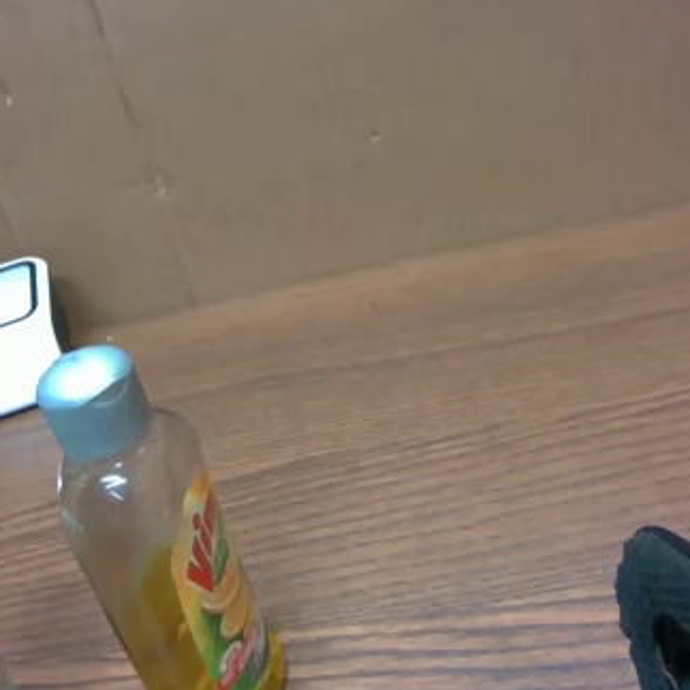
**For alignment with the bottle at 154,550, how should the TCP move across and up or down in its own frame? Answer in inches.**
Move the gripper 1.7in left and 3.6in down.

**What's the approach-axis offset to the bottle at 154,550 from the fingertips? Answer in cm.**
I'd say 9.7cm.

